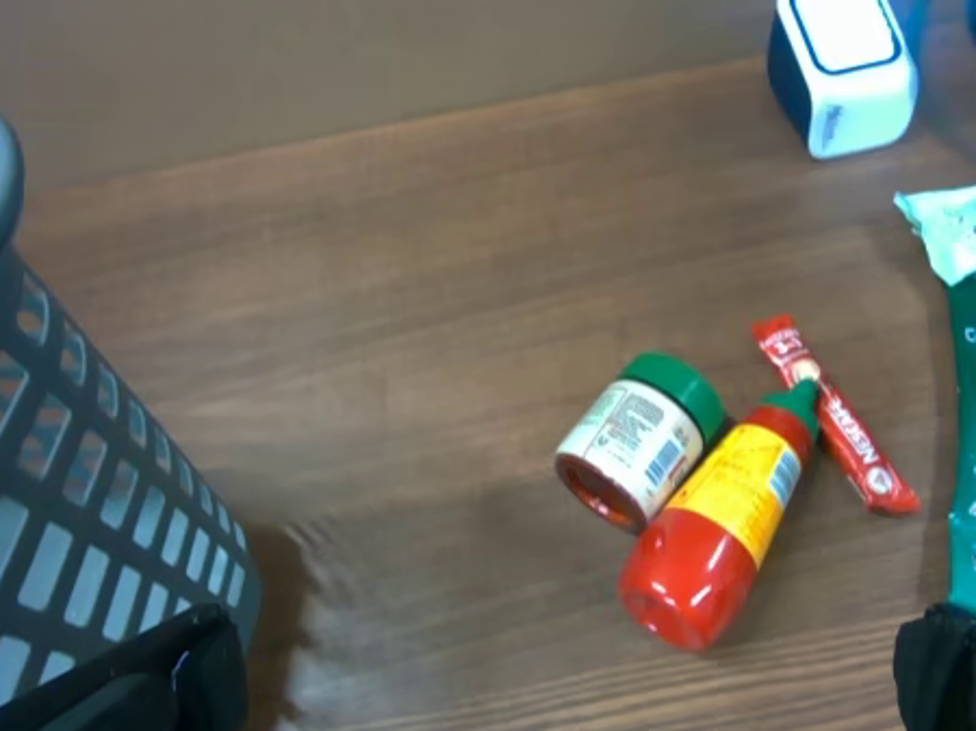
[request] Moving a pointer rightward across the image, is the red sachet at pixel (890, 497) reached after the green lid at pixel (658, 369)?
[reply] yes
[request] Would it be a mistake to describe the green lid as being to the left of the red sachet at pixel (890, 497) in this photo?
[reply] no
